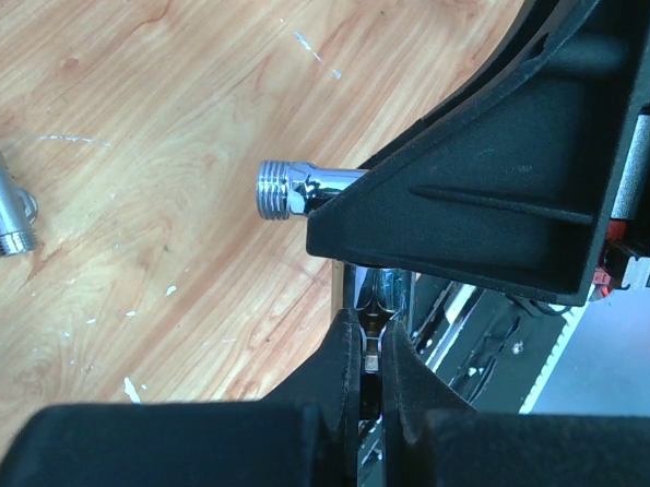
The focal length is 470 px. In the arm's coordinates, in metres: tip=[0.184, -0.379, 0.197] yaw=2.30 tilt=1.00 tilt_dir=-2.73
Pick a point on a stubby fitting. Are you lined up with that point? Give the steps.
Stubby fitting: pixel (4, 204)
Going straight down, the gripper lands at: (254, 306)
Gap right in the picture ≈ -0.130 m
Gap up in the picture ≈ 0.049 m
Picture right, in the arm's axes = (cos(yaw), sin(yaw)) = (cos(2.30), sin(2.30)) = (-0.666, 0.746)
Picture up, in the arm's axes = (-sin(yaw), cos(yaw)) = (-0.746, -0.666)
Move = gap right · picture right + gap up · picture up = -0.130 · (-0.666, 0.746) + 0.049 · (-0.746, -0.666) = (0.050, -0.130) m
New position = tip + move = (0.184, -0.379) + (0.050, -0.130) = (0.234, -0.509) m
Distance to move = √(0.050² + (-0.130)²) = 0.139 m
Lined up (within 0.02 m)? 0.139 ≥ 0.02, so no
